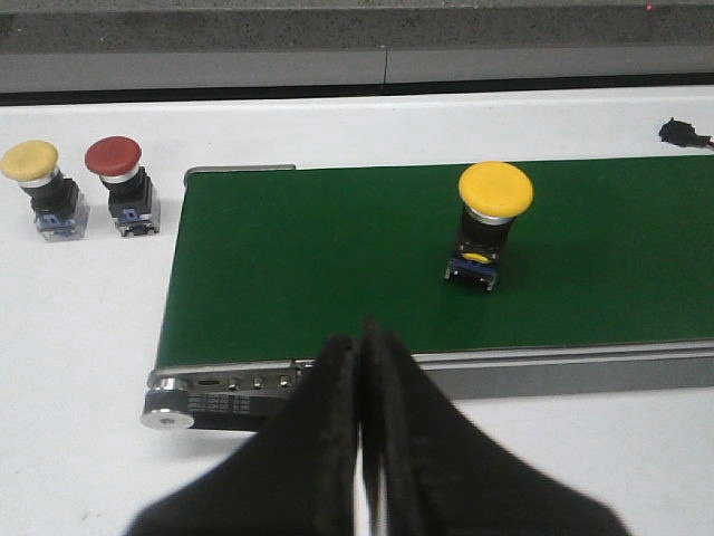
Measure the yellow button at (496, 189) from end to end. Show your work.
Real size ~ 3.7 cm
Endpoints: (460, 189), (532, 189)
Size in pixels = 532 - 460 = 72 px
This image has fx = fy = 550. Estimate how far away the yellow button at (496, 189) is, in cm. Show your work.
Distance from the camera = focal length * real size / size in pixels = 550 * 3.7 / 72 = 28.3 cm
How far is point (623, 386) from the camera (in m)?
0.364
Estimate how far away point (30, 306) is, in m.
0.403
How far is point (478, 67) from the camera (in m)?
0.556
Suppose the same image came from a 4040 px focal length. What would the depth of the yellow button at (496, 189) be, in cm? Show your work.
Distance from the camera = focal length * real size / size in pixels = 4040 * 3.7 / 72 = 207.6 cm
